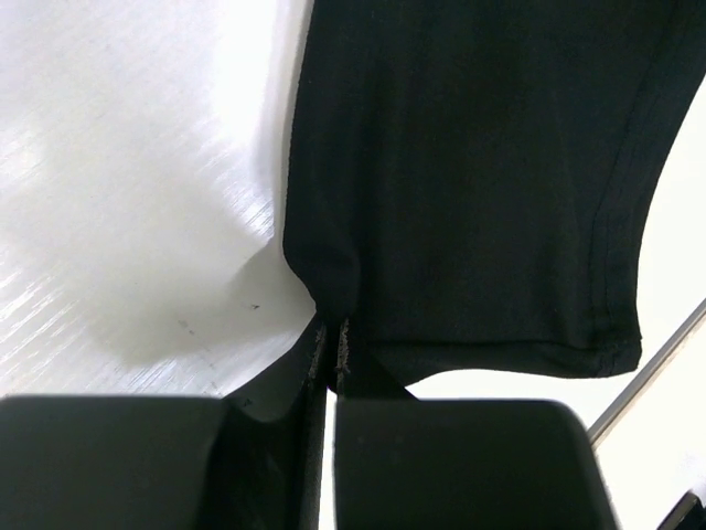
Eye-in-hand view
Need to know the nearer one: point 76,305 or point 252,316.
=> Point 76,305
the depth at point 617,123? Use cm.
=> 17.5 cm
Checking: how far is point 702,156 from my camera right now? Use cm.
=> 24.7 cm
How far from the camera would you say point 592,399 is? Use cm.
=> 30.6 cm
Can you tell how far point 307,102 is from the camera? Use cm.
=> 11.7 cm
